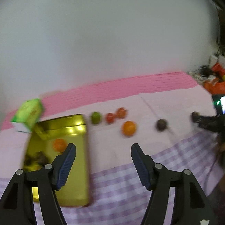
Input: What's the z-distance of the gold tin at (76, 173) from the camera? Round it.
Output: around 21 centimeters
Input: Hey, which is nearer the camera, the spot at (160, 150) or the green tissue box at (27, 112)?
Output: the spot at (160, 150)
Input: From the camera, how far is the green fruit at (96, 117)? Round it.
Output: around 30 centimeters
Input: Give me the range from the camera to the spot at (38, 160). Round it.
Output: around 20 centimeters
Input: Which has the larger distance to the camera, the spot at (153, 80) or the spot at (159, 117)?
Output: the spot at (153, 80)
Input: Now determine: the spot at (172, 117) or the spot at (107, 73), which is farther from the camera?
Output: the spot at (107, 73)
